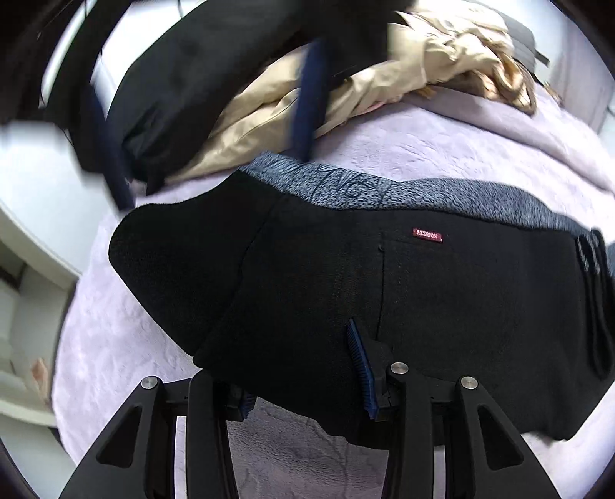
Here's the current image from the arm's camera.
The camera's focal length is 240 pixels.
* **farther from lens, the spot at pixel (316, 218) or the spot at pixel (318, 434):** The spot at pixel (316, 218)
* **the lavender blanket at (404, 146) depth (from camera):** 8 inches
